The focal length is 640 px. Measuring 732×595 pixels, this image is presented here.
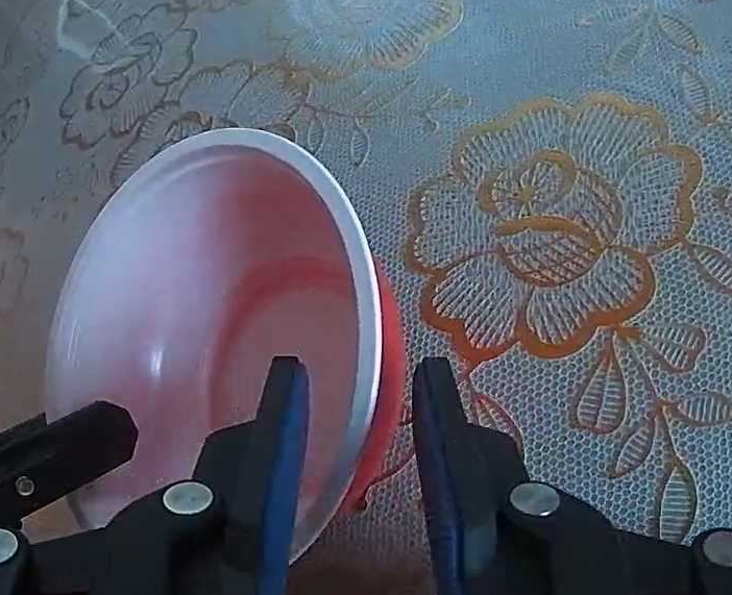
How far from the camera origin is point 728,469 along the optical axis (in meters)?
0.135

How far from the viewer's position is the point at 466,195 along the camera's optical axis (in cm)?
20.0

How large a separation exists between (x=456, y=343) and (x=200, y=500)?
4.43 inches

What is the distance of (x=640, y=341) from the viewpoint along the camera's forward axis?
158mm

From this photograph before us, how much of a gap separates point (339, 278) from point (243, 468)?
3.71 inches

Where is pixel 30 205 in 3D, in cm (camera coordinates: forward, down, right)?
(32.7, -4.7, -19.1)

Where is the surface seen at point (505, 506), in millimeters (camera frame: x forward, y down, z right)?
(82, 29, 19)

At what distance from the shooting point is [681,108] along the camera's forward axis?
0.174 m

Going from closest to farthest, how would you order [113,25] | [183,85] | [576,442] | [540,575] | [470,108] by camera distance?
1. [540,575]
2. [576,442]
3. [470,108]
4. [183,85]
5. [113,25]

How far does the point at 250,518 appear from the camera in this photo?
8.1 cm

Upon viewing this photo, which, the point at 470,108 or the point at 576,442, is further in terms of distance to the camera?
the point at 470,108

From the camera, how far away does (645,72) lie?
184mm

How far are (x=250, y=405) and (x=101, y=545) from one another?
0.374ft

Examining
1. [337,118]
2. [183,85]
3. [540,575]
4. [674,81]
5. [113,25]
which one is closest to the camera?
[540,575]

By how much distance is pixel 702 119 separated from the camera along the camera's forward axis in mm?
169

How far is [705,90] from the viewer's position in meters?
0.172

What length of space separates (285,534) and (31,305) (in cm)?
25.5

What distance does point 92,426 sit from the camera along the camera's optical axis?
15.8cm

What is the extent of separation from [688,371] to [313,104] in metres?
0.174

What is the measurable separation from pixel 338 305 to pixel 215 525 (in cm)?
10.5

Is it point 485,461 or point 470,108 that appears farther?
point 470,108

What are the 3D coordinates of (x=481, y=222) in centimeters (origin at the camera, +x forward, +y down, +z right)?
(19.3, -2.3, 3.5)

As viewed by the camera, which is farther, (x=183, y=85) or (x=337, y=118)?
(x=183, y=85)
